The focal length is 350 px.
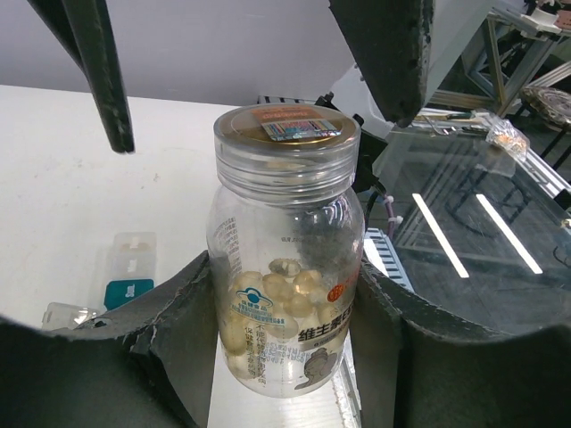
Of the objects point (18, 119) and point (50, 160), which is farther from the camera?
point (18, 119)

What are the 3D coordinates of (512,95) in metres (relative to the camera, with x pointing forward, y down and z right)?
(2.037, -0.717, 1.335)

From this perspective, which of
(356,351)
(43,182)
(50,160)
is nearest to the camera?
(356,351)

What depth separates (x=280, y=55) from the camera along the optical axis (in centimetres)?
61.8

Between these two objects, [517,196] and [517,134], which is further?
[517,134]

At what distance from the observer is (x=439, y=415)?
0.062m

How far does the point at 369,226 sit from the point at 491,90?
2301 millimetres

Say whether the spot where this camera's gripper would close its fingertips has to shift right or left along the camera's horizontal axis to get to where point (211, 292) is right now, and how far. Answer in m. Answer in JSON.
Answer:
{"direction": "left", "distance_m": 0.025}

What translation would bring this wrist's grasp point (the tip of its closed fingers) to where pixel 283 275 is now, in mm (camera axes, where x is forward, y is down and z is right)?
(-54, -2, -1)

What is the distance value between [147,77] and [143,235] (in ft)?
1.201

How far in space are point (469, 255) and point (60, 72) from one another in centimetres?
68.1

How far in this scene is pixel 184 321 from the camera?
90 mm

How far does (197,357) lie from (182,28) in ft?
1.915

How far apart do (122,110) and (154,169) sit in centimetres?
40.3

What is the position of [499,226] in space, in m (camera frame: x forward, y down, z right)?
(0.532, 0.013, 0.327)

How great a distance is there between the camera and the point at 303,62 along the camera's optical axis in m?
0.636

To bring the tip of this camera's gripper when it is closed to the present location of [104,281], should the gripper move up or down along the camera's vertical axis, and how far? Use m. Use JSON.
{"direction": "down", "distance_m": 0.044}

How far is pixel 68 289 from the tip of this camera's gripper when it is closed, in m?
0.270

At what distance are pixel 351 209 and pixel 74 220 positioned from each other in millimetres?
372

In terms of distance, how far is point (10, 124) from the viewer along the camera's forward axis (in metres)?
0.462

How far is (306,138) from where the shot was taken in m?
0.084

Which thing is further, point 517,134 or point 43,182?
point 517,134

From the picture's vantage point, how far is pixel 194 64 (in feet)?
1.960

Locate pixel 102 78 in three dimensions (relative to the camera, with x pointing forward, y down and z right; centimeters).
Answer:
(7.6, -3.1, -4.0)

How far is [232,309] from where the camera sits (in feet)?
0.351

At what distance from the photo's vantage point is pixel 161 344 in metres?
0.076

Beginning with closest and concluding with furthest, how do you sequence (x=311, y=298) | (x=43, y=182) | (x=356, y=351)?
(x=311, y=298) < (x=356, y=351) < (x=43, y=182)
